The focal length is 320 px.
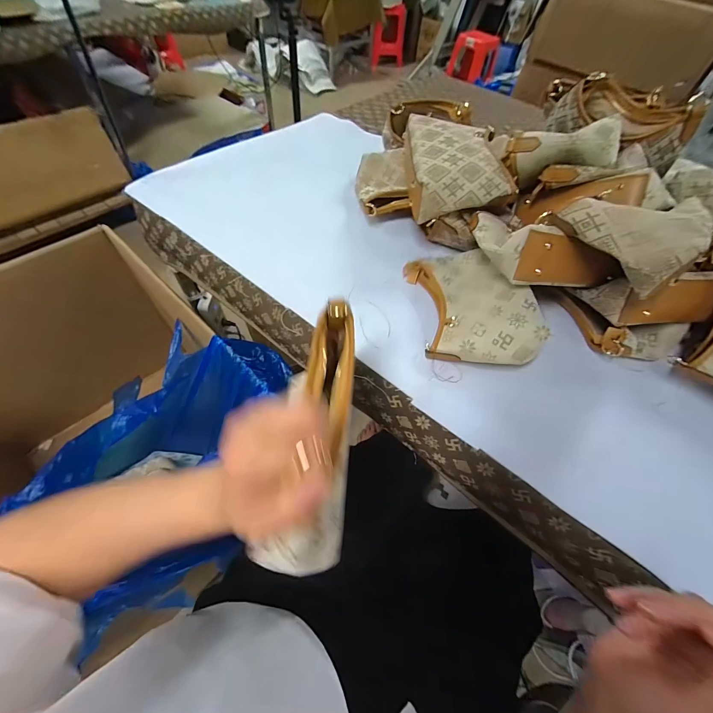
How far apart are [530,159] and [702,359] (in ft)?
1.206

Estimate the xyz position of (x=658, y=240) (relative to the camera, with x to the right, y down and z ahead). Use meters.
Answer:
(0.321, -0.123, 0.337)

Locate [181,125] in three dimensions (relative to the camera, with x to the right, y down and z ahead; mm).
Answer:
(-1052, -1395, 1909)

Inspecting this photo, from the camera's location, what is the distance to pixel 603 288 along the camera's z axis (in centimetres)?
44.7

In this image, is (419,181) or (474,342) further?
(419,181)

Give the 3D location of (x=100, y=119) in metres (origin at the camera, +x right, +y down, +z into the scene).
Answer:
(-1.051, -0.975, 1.301)

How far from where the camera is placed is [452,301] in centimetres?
47.3

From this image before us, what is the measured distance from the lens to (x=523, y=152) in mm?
488

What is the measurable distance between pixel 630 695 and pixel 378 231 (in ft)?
2.086

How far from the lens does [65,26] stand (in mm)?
1094

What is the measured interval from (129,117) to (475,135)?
2167 millimetres

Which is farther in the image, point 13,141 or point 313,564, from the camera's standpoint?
point 13,141

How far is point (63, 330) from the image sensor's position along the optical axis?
0.985 m

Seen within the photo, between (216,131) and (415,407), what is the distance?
7.666 feet

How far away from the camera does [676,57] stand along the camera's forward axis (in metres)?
1.095

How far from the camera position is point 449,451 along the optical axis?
1.382ft

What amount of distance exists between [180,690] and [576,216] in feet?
1.825

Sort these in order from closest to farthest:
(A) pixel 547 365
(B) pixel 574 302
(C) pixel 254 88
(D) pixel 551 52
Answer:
(A) pixel 547 365, (B) pixel 574 302, (D) pixel 551 52, (C) pixel 254 88

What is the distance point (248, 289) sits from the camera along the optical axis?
0.527 metres

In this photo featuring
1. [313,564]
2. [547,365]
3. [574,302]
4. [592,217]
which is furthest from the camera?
[574,302]

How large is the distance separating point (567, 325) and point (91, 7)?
1.899 meters

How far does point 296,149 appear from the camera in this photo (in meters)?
0.754

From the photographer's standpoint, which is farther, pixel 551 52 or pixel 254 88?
pixel 254 88
